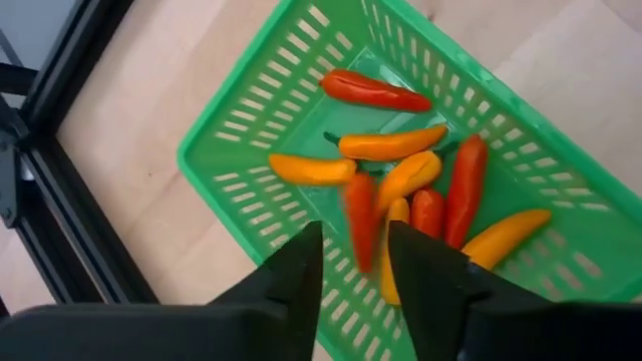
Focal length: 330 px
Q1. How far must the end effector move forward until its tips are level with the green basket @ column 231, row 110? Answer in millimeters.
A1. ~52 mm

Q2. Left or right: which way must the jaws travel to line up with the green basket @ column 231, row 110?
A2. left

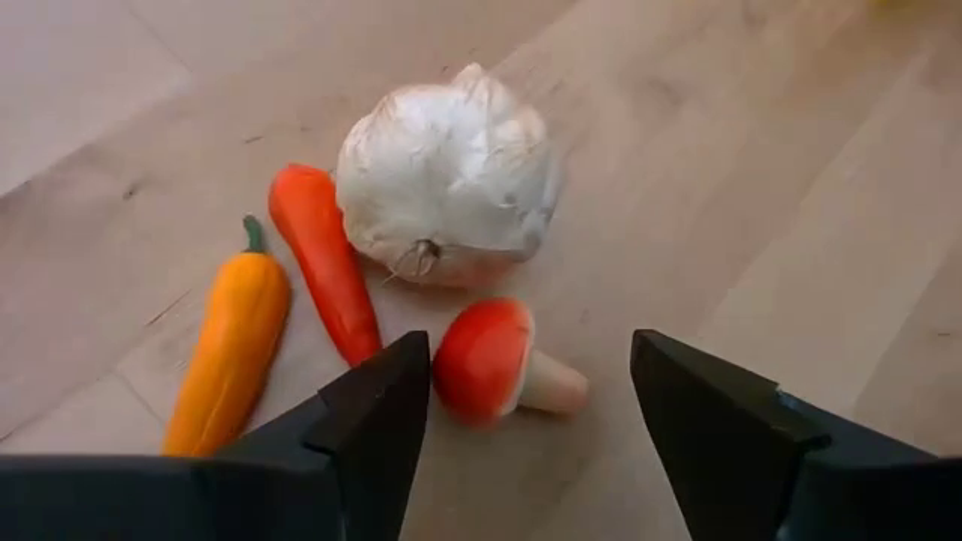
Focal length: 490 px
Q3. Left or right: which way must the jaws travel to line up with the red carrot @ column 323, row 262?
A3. left

